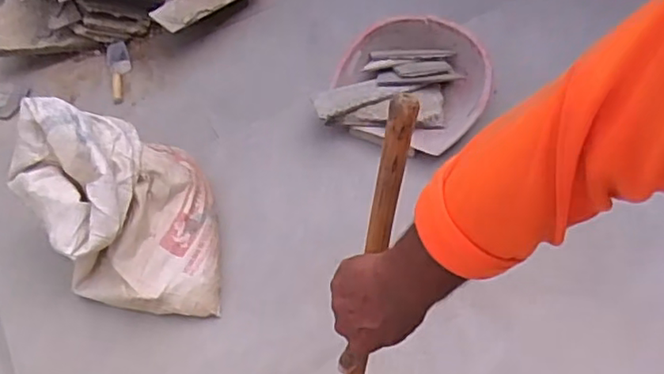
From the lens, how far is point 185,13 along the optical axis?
221.1cm

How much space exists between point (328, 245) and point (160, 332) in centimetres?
45.0

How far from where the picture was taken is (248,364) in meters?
1.405

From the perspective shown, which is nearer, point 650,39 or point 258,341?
point 650,39

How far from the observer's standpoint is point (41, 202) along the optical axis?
145.3 cm

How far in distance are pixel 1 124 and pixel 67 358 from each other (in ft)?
3.792

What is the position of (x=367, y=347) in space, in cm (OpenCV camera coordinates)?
(3.5, 15.6, 59.9)

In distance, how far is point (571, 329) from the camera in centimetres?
125.9

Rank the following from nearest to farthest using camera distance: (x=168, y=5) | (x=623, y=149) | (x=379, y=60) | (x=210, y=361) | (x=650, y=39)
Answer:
(x=650, y=39)
(x=623, y=149)
(x=210, y=361)
(x=379, y=60)
(x=168, y=5)

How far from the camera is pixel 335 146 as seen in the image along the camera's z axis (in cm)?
164.6

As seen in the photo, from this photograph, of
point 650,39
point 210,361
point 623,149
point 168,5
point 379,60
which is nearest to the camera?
point 650,39

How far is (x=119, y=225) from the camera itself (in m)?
1.410

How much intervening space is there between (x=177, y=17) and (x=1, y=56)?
2.489 feet

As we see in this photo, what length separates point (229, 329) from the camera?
1.455m

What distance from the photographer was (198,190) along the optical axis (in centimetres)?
154.7

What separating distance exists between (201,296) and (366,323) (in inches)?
37.97

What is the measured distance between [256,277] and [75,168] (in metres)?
0.504

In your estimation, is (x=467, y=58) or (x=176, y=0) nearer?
(x=467, y=58)

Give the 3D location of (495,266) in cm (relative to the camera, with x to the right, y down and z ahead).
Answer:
(12.6, 6.2, 47.3)

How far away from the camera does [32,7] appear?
231.1cm

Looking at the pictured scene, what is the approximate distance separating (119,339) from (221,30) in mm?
1346

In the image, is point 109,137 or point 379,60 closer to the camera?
point 109,137

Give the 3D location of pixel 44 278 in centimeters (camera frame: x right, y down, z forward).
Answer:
(-74.1, 23.6, 158.0)
